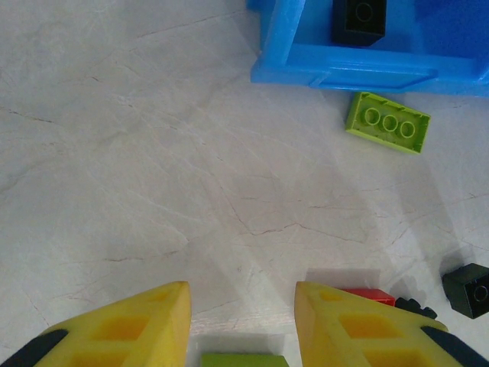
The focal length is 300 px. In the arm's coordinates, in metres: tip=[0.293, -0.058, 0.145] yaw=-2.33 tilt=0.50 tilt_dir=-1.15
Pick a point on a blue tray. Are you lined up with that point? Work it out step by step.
Blue tray: at (433, 49)
Going straight down, the gripper lands at: (205, 234)
Error right in the image ≈ 0.169 m
Error up in the image ≈ 0.137 m
Image right, in the arm's axes = (cos(yaw), sin(yaw)) = (cos(-2.33), sin(-2.33)) = (-0.688, -0.725)
Image up, in the arm's axes = (-sin(yaw), cos(yaw)) = (0.725, -0.688)
Move = error right × image right + error up × image up = 0.169 × (-0.688, -0.725) + 0.137 × (0.725, -0.688) = (-0.017, -0.217) m
New position = tip + move = (0.293, -0.058) + (-0.017, -0.217) = (0.276, -0.275) m
Length of the move = √((-0.017)² + (-0.217)²) = 0.218 m
Lined up (within 0.02 m)? 0.218 ≥ 0.02, so no
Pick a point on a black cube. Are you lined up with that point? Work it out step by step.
Black cube: at (359, 19)
Going straight down, the gripper lands at: (205, 234)
Error right in the image ≈ 0.104 m
Error up in the image ≈ 0.149 m
Image right, in the arm's axes = (cos(yaw), sin(yaw)) = (cos(-2.33), sin(-2.33)) = (-0.688, -0.725)
Image up, in the arm's axes = (-sin(yaw), cos(yaw)) = (0.725, -0.688)
Move = error right × image right + error up × image up = 0.104 × (-0.688, -0.725) + 0.149 × (0.725, -0.688) = (0.036, -0.178) m
New position = tip + move = (0.293, -0.058) + (0.036, -0.178) = (0.329, -0.236) m
Length of the move = √(0.036² + (-0.178)²) = 0.182 m
Lined up (within 0.02 m)? 0.182 ≥ 0.02, so no
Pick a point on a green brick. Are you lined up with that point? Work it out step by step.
Green brick: at (377, 118)
Going straight down, the gripper lands at: (205, 234)
Error right in the image ≈ 0.129 m
Error up in the image ≈ 0.085 m
Image right, in the arm's axes = (cos(yaw), sin(yaw)) = (cos(-2.33), sin(-2.33)) = (-0.688, -0.725)
Image up, in the arm's axes = (-sin(yaw), cos(yaw)) = (0.725, -0.688)
Move = error right × image right + error up × image up = 0.129 × (-0.688, -0.725) + 0.085 × (0.725, -0.688) = (-0.027, -0.152) m
New position = tip + move = (0.293, -0.058) + (-0.027, -0.152) = (0.266, -0.210) m
Length of the move = √((-0.027)² + (-0.152)²) = 0.154 m
Lined up (within 0.02 m)? 0.154 ≥ 0.02, so no
